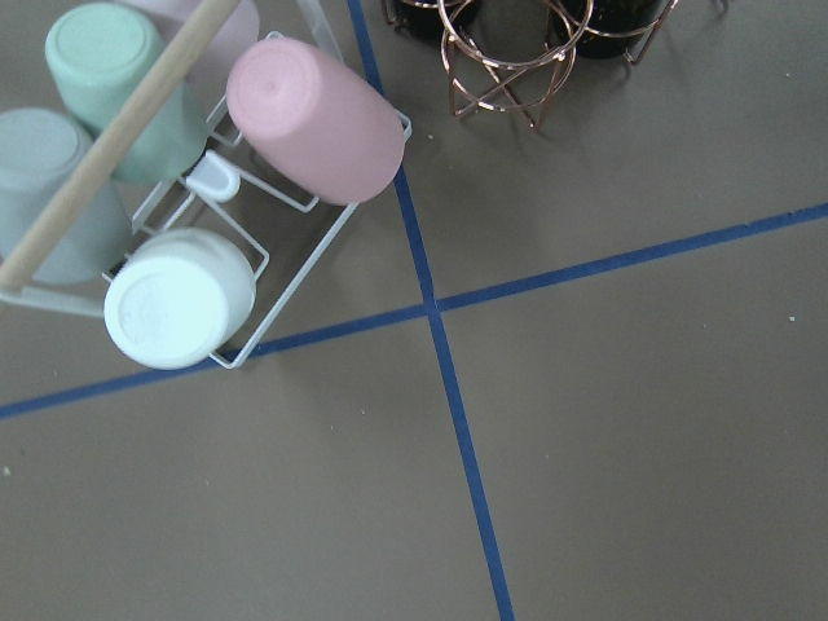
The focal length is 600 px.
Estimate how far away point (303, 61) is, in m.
0.30
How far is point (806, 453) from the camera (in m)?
0.42
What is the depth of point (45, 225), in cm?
27.9
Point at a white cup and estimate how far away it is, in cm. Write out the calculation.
Position in the image: (179, 298)
Endpoints: (135, 254), (222, 342)
Apparent size = √((222 − 135)² + (342 − 254)²) = 124 px
True size ≈ 5.8 cm
Depth = focal length × true size ÷ apparent size = 600 × 5.8 ÷ 124 = 28.1 cm
